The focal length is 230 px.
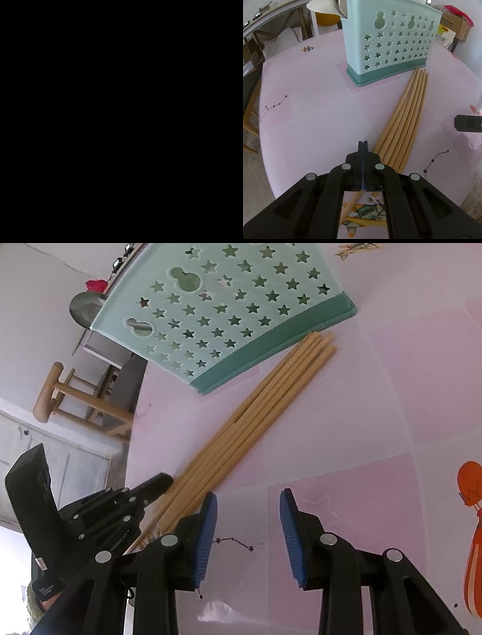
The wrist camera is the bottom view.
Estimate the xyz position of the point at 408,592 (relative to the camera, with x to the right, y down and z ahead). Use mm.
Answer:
(57, 52, 47)

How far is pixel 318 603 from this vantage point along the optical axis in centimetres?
9.8

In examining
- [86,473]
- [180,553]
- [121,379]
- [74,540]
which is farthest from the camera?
[86,473]

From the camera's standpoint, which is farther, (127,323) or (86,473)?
(86,473)

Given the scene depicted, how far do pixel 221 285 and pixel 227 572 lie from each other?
0.209 metres

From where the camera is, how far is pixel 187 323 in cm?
16.4

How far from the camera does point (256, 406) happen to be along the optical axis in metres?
0.175

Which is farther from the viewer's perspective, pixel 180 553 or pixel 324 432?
pixel 324 432

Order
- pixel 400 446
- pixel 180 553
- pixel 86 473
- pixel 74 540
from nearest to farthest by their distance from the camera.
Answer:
1. pixel 180 553
2. pixel 400 446
3. pixel 74 540
4. pixel 86 473

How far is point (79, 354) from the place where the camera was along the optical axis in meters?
1.511

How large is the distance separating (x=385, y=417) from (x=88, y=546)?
0.739ft

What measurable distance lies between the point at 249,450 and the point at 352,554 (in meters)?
0.118

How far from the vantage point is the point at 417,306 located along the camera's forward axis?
11.2 centimetres

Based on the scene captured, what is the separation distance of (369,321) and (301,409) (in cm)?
9.4

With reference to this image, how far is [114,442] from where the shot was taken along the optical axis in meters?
1.687

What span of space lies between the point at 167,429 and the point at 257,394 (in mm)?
141

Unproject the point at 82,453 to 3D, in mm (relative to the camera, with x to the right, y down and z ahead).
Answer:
(-1386, 123, 1615)

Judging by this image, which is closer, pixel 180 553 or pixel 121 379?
pixel 180 553

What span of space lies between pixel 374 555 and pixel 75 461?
2.092 m

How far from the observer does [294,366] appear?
0.165 m

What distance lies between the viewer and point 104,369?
1.692 meters

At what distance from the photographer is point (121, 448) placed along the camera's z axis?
1.729 metres

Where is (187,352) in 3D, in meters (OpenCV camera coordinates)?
(-0.049, -0.079, 0.192)
